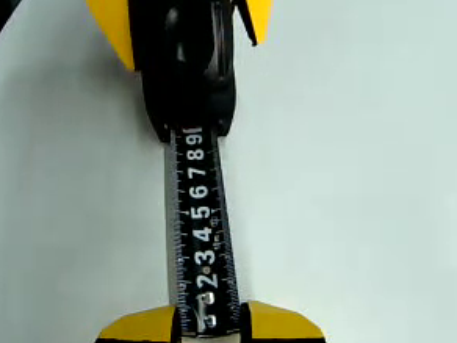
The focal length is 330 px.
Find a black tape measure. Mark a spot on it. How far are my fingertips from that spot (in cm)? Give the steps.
Where the fingertips would meet: pixel (222, 291), depth ≈ 12.5 cm
Black tape measure: pixel (202, 245), depth ≈ 12.9 cm
Forward = object depth - fingertip depth = 12.9 - 12.5 = 0.4 cm
Right of the fingertips ≈ -0.8 cm
Down from the fingertips ≈ -2.0 cm
Distance = √(forward² + right² + down²) = √(0.4² + (-0.8)² + (-2.0)²) = 2.2 cm
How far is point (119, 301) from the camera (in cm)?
12.6
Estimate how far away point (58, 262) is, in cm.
13.5
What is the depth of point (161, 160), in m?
0.168
